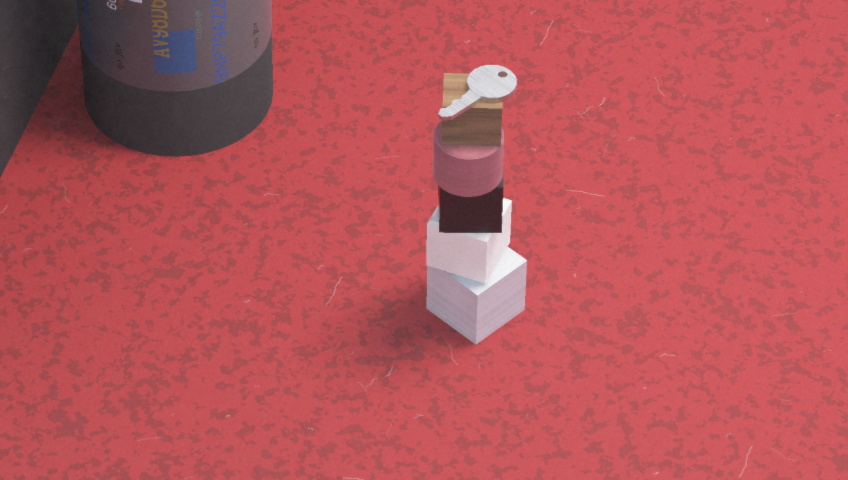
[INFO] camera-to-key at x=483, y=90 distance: 1.33 m
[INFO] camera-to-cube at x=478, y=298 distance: 1.39 m
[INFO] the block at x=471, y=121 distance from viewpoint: 1.34 m
